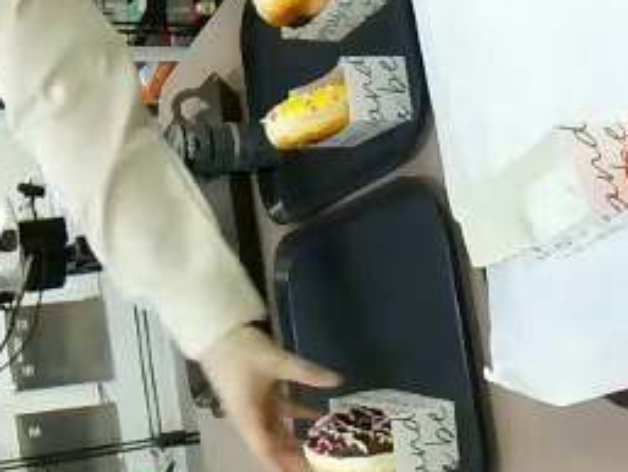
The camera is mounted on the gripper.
Need depth of the spot at pixel (182, 267) from the camera. I need it in centimeters. Number only.
83.9
Checking: how far is the spot at pixel (582, 272) from the spot at pixel (94, 429)? I need it in centimeters. Number only.
450.8
The spot at pixel (582, 272) is how far from the camera? I need it in centimeters. Number only.
48.1
From where this photo was taken, how far away is the spot at pixel (355, 182)? I need it in centimeters. Number only.
77.4
